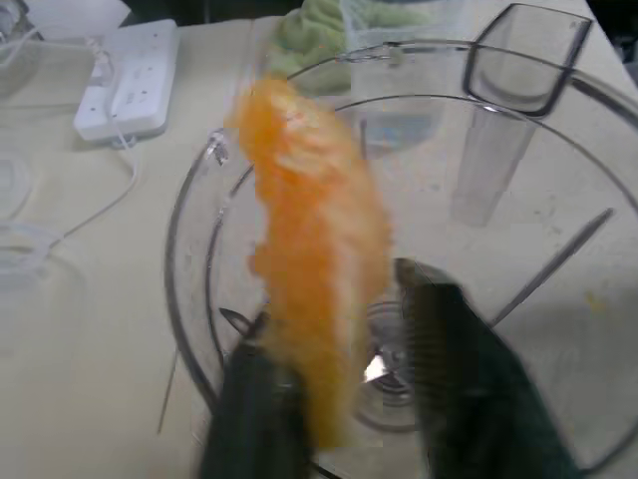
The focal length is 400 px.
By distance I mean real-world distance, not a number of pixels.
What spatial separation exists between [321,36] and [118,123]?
22.4 cm

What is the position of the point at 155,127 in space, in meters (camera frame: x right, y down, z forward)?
(-0.161, -0.113, 0.385)

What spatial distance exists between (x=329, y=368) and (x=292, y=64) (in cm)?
41.6

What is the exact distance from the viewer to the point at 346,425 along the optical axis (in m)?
0.065

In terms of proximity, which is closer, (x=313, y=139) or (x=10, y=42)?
(x=313, y=139)

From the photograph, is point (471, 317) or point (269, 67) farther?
point (269, 67)

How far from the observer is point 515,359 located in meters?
0.066

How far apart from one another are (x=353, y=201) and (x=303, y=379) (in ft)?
0.103

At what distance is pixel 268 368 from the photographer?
61 mm

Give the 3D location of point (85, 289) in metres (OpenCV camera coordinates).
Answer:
(-0.183, 0.038, 0.304)

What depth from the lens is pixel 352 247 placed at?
65mm

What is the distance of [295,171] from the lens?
67 mm

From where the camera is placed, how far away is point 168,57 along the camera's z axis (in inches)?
17.20

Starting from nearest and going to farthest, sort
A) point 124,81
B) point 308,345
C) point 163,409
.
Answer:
point 308,345
point 163,409
point 124,81

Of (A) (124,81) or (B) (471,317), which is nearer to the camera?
(B) (471,317)

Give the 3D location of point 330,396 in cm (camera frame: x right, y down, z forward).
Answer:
(0.2, 2.5, 6.2)

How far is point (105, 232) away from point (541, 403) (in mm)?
350

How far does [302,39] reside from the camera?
16.62 inches

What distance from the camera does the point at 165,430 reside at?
24.0 cm

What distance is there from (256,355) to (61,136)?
1.500ft

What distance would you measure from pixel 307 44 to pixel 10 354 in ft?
1.281

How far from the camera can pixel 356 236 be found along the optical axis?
2.62 inches

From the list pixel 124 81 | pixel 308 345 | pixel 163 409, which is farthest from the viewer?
pixel 124 81
